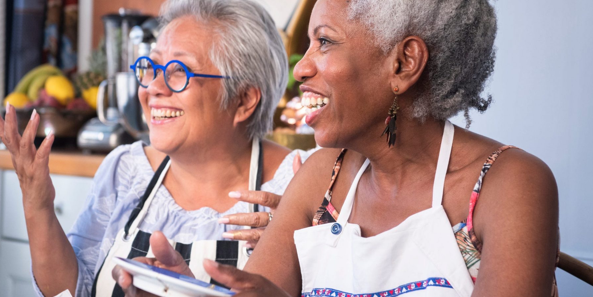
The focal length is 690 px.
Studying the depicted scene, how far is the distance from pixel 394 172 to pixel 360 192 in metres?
0.08

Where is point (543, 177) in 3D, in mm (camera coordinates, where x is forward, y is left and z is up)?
(1004, -348, -40)

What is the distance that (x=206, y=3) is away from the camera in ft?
5.37

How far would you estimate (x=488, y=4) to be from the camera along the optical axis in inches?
43.3

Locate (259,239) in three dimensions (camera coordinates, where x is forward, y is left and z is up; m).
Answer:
(1.27, 0.07, -0.16)

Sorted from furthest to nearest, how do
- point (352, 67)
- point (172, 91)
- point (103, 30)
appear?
point (103, 30)
point (172, 91)
point (352, 67)

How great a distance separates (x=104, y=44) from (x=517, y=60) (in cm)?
174

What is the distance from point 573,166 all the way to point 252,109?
2.62 feet

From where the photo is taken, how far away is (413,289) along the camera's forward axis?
1.07 m

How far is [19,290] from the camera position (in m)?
2.53

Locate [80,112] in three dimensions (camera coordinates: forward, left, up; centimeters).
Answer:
(264, 83, 14)

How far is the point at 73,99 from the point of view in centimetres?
272

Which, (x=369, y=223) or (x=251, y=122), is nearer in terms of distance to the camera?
(x=369, y=223)

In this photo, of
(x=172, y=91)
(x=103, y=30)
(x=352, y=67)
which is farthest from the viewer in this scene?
(x=103, y=30)

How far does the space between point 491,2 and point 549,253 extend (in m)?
0.85

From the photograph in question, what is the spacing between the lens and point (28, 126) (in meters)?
1.31

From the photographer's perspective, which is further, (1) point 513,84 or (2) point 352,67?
(1) point 513,84

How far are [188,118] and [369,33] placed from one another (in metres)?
0.61

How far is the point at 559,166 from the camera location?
176 centimetres

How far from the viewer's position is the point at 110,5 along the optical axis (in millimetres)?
3018

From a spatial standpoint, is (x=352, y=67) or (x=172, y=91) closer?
(x=352, y=67)

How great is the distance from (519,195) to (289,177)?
689 mm

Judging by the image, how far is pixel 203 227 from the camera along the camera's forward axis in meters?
1.53
